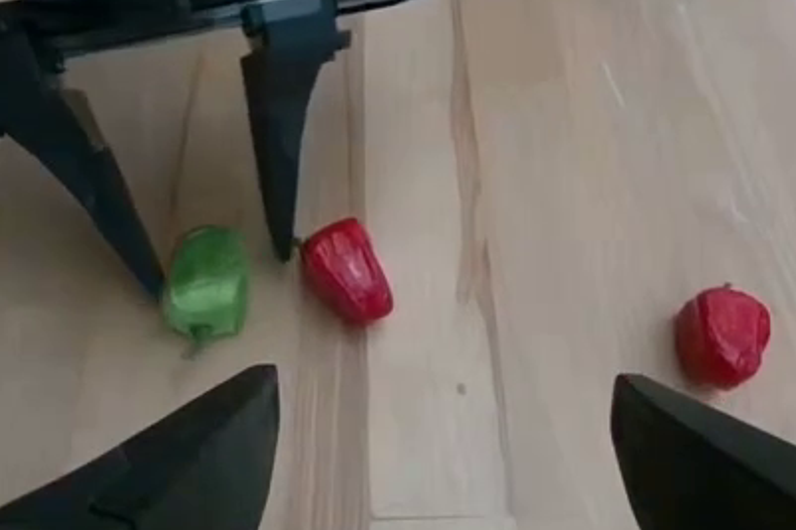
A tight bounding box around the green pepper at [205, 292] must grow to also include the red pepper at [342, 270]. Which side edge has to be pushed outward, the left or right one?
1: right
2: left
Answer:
1
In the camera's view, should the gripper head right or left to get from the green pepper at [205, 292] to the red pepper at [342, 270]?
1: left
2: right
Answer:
2
